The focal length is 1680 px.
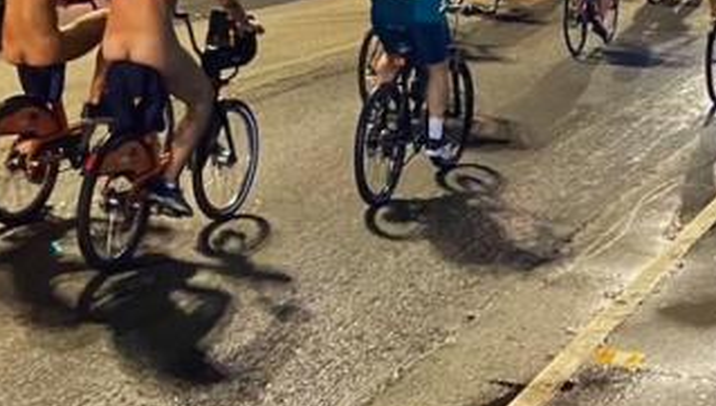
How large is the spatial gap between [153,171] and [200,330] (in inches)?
50.1

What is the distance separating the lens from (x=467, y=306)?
7.81 meters

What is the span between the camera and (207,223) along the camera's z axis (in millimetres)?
9002

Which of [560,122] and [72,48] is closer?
[72,48]

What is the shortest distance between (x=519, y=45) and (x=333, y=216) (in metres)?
7.41

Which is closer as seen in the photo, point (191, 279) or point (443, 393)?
point (443, 393)

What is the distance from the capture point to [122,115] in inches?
319

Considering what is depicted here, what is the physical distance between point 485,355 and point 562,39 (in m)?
10.2

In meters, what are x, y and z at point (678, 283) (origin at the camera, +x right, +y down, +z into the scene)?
(1.49, 0.38, 7.86)

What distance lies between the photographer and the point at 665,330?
7.11 meters

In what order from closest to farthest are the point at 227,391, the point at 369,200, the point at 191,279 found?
the point at 227,391
the point at 191,279
the point at 369,200

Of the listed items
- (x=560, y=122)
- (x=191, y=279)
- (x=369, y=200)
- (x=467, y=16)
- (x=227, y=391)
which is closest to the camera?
(x=227, y=391)

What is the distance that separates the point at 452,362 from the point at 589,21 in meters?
9.28

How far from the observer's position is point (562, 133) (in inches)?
474

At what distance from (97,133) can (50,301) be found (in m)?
1.14

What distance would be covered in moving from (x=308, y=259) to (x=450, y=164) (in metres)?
2.34

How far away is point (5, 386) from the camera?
6.35 meters

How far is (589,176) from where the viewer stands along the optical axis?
10692mm

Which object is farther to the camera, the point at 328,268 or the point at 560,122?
the point at 560,122

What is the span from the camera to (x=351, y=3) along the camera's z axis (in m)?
19.8

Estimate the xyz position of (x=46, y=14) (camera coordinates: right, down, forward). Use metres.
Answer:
(-1.59, -0.96, 8.52)

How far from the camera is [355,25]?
17.6m

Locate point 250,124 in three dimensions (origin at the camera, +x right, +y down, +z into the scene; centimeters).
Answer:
(-59, -43, 911)
